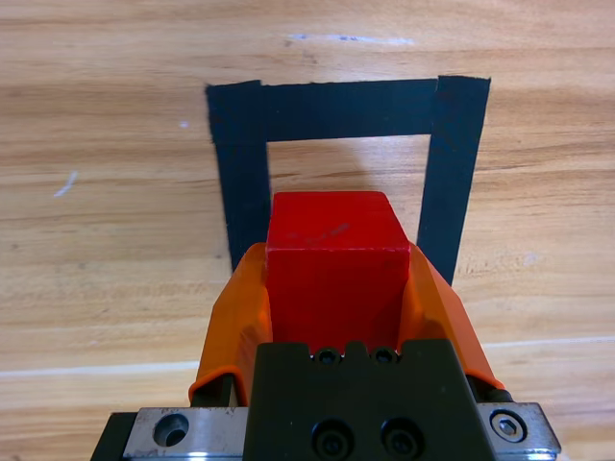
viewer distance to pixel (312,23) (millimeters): 125
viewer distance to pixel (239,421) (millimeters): 74
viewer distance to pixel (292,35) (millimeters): 126
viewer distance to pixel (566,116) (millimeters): 144
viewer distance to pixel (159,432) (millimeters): 75
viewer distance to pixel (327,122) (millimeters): 140
